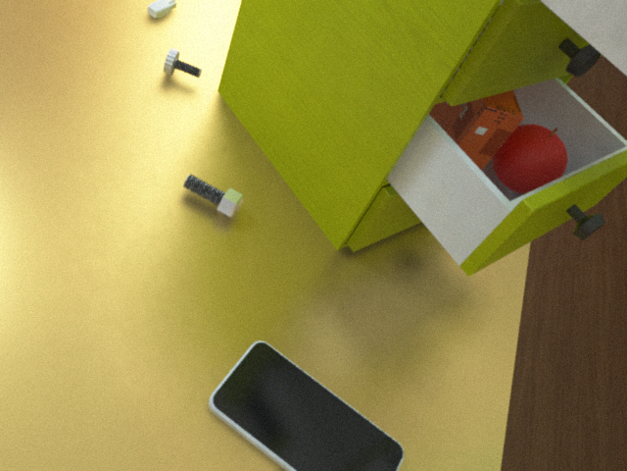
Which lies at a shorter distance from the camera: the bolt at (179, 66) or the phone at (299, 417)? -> The phone.
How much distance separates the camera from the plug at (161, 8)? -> 70.3 centimetres.
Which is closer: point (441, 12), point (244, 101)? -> Point (441, 12).
